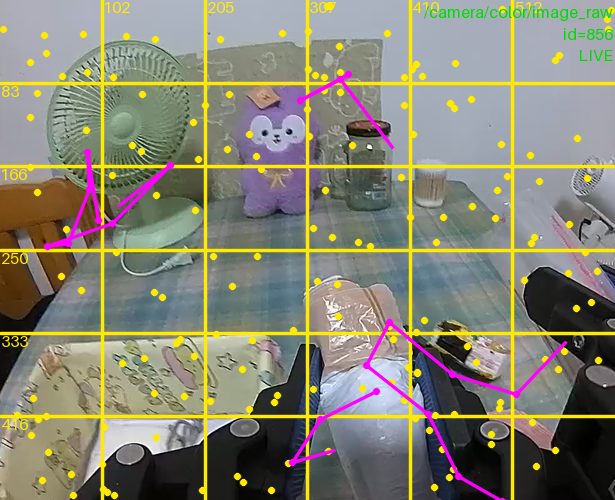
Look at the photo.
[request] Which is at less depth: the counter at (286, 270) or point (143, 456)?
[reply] Point (143, 456), by the look of it.
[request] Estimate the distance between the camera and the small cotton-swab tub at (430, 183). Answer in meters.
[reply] It's 0.615 m away.
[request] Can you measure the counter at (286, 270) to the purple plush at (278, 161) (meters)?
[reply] Close to 0.197 m.
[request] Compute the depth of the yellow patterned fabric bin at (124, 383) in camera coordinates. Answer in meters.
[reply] 0.271 m or so.
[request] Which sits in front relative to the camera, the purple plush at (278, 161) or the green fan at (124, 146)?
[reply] That would be the green fan.
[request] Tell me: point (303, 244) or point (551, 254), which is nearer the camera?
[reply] Closer: point (551, 254)
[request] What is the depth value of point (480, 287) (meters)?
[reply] 0.432 m from the camera.
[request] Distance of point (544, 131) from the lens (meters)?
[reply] Depth: 0.686 m.
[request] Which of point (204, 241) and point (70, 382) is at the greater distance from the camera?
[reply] Point (204, 241) lies farther out.
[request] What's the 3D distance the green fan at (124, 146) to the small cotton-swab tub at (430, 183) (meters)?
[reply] Estimated: 0.480 m.
